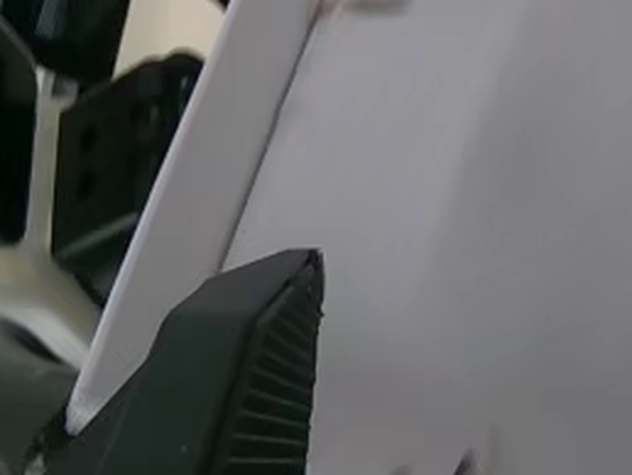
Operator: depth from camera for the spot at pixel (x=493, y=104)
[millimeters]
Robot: 161 mm
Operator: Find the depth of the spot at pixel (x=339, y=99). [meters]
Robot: 0.175 m
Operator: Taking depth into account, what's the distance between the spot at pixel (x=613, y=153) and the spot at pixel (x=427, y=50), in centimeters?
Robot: 4.0 cm
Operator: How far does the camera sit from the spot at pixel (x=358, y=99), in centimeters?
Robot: 17.3 cm
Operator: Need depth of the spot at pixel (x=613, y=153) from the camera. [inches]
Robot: 5.9 in
